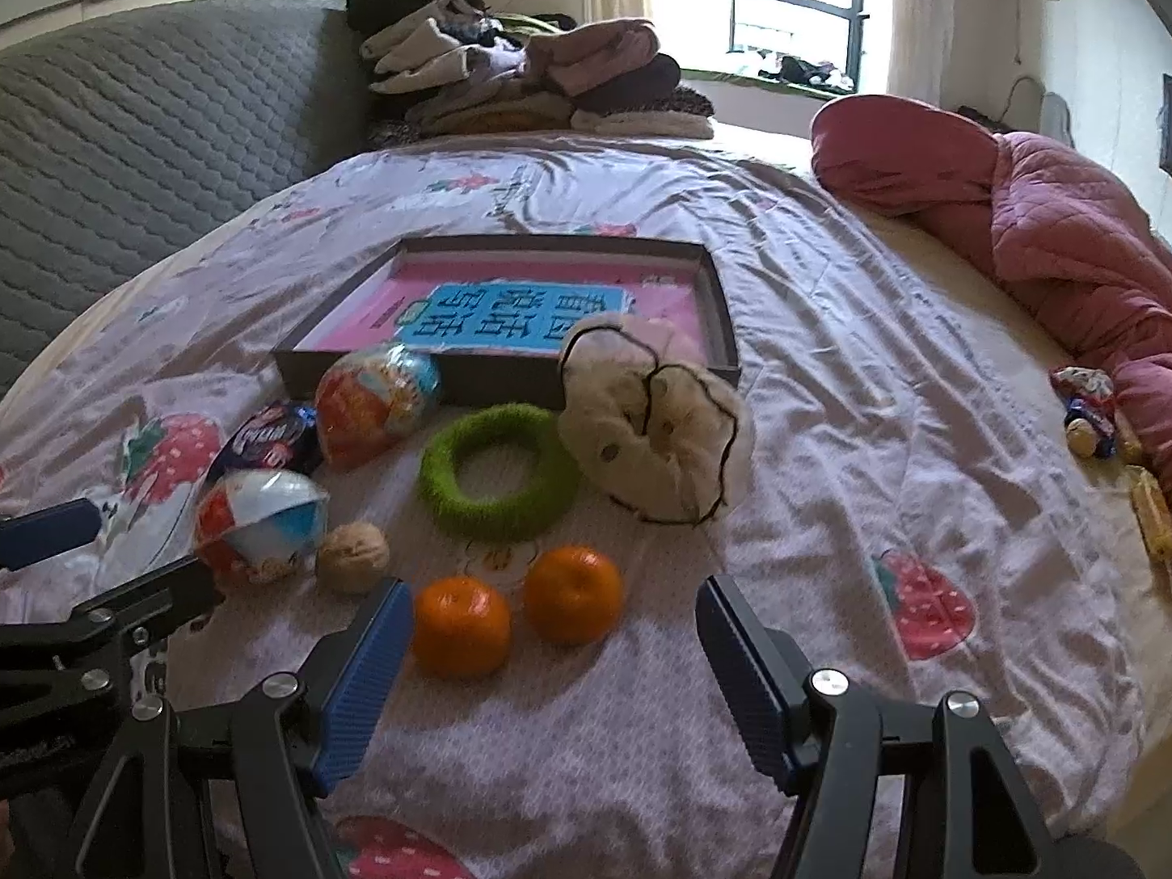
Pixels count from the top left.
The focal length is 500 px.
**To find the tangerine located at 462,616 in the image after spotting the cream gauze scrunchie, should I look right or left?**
Left.

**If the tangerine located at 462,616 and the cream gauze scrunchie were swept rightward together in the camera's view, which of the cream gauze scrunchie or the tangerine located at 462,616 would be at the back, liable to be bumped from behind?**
The tangerine.

